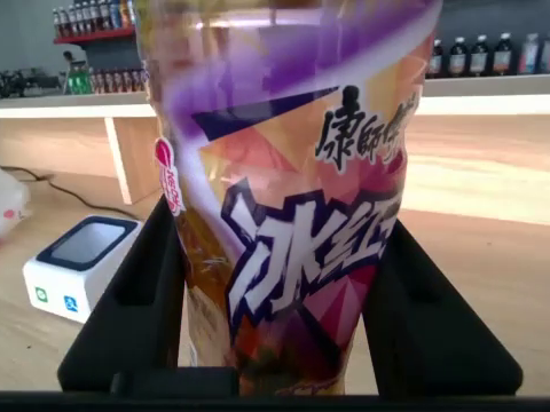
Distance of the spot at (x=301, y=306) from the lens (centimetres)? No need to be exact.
Maybe 9 cm.

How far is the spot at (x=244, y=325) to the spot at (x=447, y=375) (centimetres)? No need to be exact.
4 cm or so.

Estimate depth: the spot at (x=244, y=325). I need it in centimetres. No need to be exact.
The spot at (x=244, y=325) sits about 9 cm away.

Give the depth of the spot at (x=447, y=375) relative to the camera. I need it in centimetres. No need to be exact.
Approximately 7 cm.

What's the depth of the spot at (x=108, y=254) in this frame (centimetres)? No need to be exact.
It's about 37 cm away.

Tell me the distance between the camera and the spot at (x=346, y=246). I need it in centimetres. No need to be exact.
8 cm.

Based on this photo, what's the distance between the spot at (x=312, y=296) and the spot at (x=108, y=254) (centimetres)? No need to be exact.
About 34 cm apart.

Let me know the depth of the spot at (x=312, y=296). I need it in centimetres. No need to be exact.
Maybe 9 cm.

